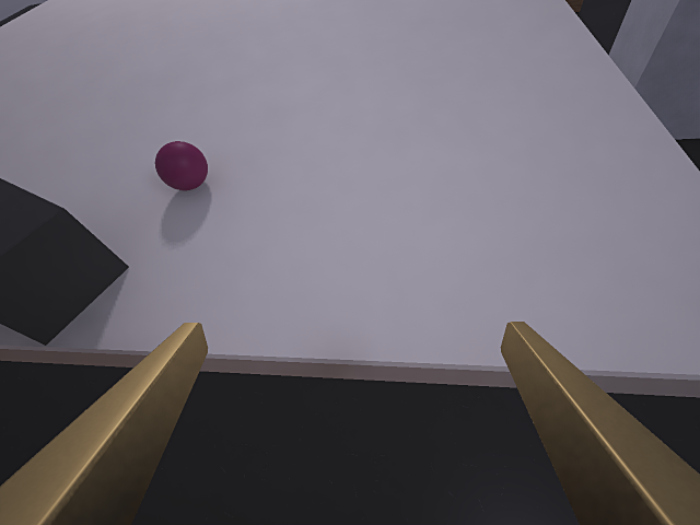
Operator: L/R offset to the box at (47, 265) from the tips?
Robot: Just about 7.8 in left.
Operator: If the end effector should aim straight at the ball at (181, 165), what in-plane move is needed?
Robot: 5.7 in left and 0.2 in up should do it.
Operator: So if I just push forward from here, do I pass within 2 in of the surface at (220, 270)?
Robot: No.
Operator: Gripper needs to go left or right to reach the surface at (270, 238)?
Robot: Left, that's it.
Operator: Gripper pointing at the surface at (353, 243) with under 0.7 in of offset from its axis?
Robot: No.
Operator: What's the forward offset of the ball at (181, 165) from the fingertips along the tool axis?
Robot: Something like 8.2 in.
